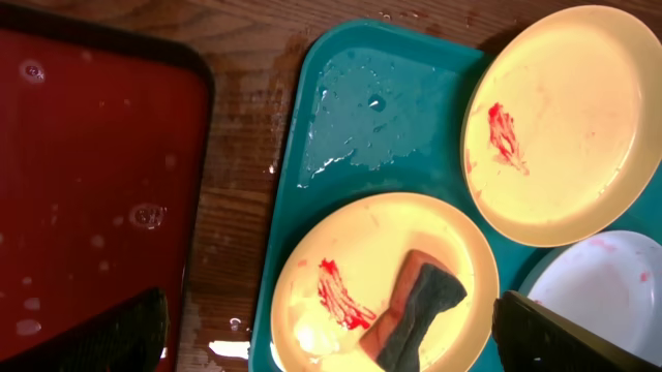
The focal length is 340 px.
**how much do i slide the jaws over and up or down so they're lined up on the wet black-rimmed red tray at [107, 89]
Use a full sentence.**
The end effector points straight at the wet black-rimmed red tray at [107, 89] after shifting 0.146 m left and 0.034 m up.

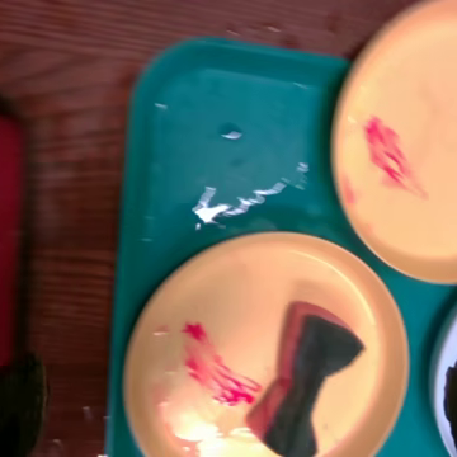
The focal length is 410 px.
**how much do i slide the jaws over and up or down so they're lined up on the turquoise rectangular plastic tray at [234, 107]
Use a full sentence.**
The end effector points straight at the turquoise rectangular plastic tray at [234, 107] after shifting 0.008 m left and 0.026 m up.

